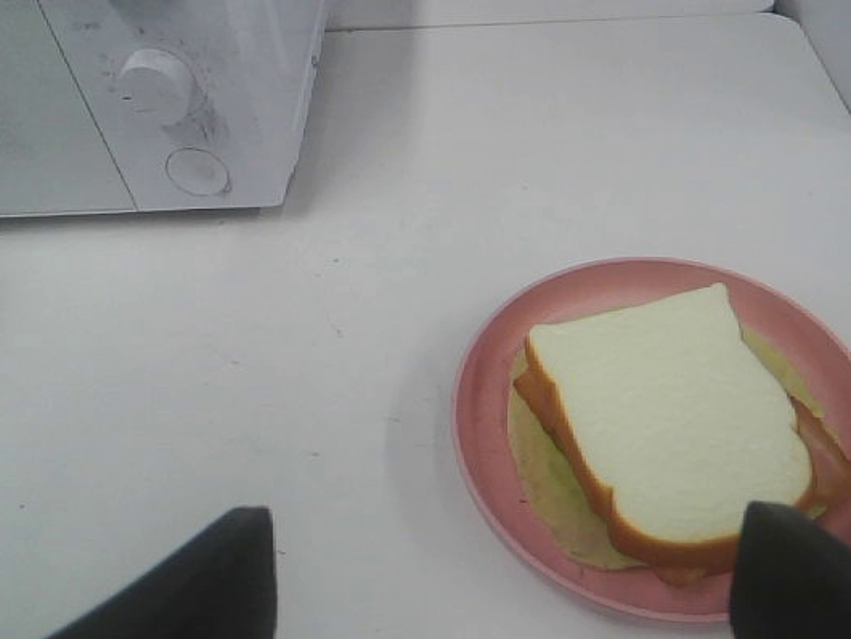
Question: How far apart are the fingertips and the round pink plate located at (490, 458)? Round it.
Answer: approx 0.28 meters

